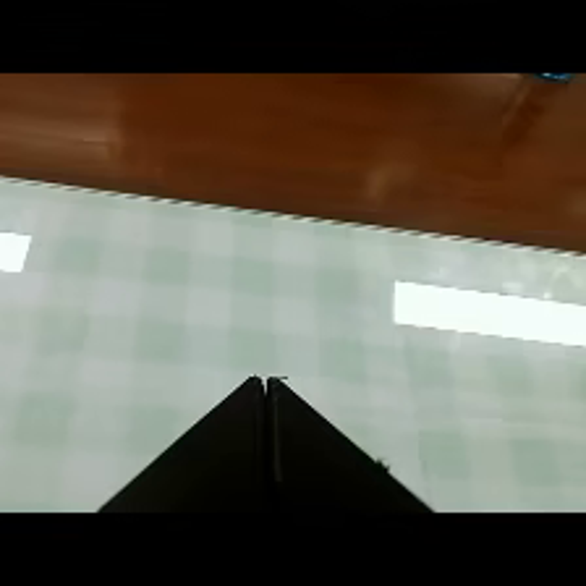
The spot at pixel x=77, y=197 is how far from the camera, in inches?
22.9 in

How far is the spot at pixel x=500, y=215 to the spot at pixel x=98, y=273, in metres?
0.427 m

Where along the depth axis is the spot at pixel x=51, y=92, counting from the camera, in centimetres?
65.7 cm

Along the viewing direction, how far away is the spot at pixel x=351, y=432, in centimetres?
49.8 cm

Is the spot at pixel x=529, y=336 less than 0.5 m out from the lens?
no

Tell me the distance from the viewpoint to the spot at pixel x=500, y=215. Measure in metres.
0.681 m

